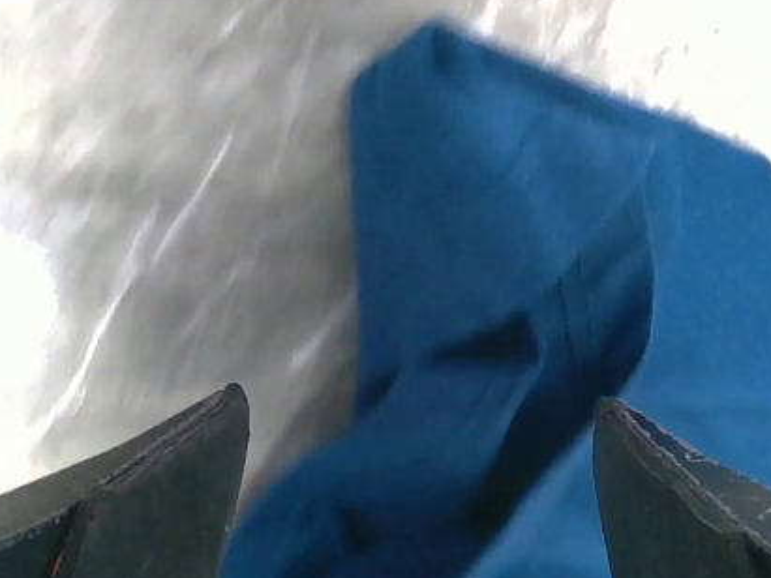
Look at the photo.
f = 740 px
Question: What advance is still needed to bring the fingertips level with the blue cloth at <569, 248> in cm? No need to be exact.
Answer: 4 cm

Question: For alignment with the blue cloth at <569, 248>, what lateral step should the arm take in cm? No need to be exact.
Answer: right: 3 cm

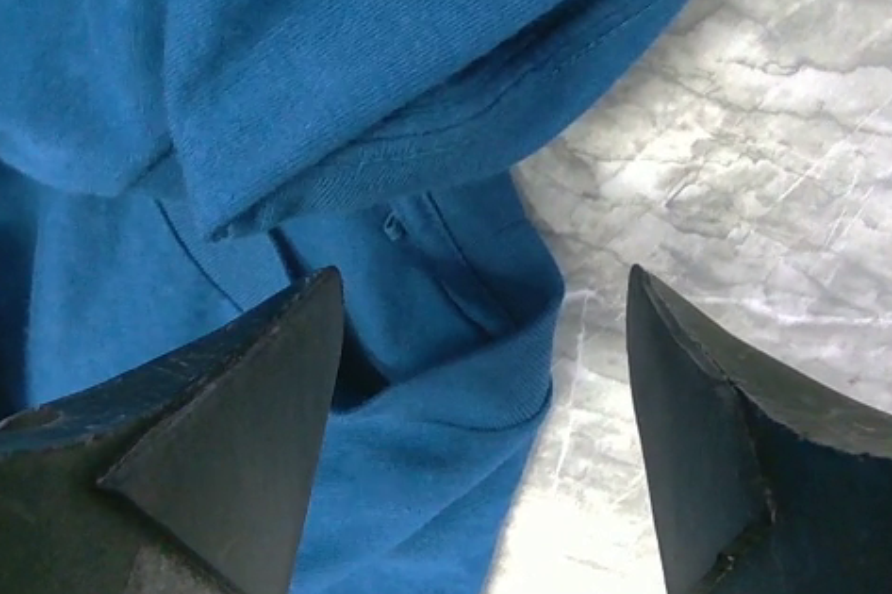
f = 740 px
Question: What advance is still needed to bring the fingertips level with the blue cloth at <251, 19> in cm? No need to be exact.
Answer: 1 cm

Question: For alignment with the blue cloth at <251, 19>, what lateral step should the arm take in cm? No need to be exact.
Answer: left: 3 cm

